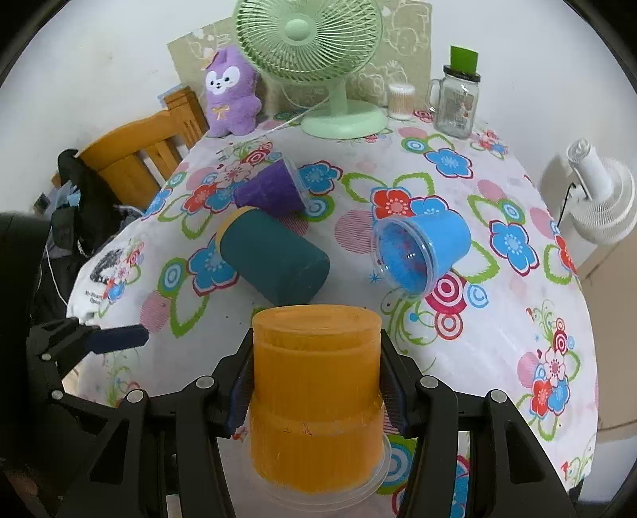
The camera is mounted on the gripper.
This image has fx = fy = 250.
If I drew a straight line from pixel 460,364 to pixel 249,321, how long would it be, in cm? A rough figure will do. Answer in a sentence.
The distance of pixel 460,364 from pixel 249,321 is about 21 centimetres.

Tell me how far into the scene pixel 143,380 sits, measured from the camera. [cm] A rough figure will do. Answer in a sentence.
In camera coordinates, pixel 143,380 has a depth of 21 centimetres.

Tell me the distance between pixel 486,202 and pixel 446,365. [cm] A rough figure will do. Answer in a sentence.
Between pixel 486,202 and pixel 446,365, the distance is 24 centimetres.

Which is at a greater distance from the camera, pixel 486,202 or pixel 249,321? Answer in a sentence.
Of pixel 486,202 and pixel 249,321, the camera is farther from pixel 486,202.

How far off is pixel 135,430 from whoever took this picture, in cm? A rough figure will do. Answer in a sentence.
The estimated depth of pixel 135,430 from the camera is 5 centimetres.

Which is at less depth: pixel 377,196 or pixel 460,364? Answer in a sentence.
Of pixel 377,196 and pixel 460,364, the camera is closer to pixel 460,364.

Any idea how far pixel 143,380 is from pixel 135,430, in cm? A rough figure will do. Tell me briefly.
Straight-line distance, pixel 143,380 to pixel 135,430: 23 centimetres.

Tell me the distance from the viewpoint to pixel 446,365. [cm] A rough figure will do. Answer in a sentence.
By my estimate, pixel 446,365 is 19 centimetres from the camera.

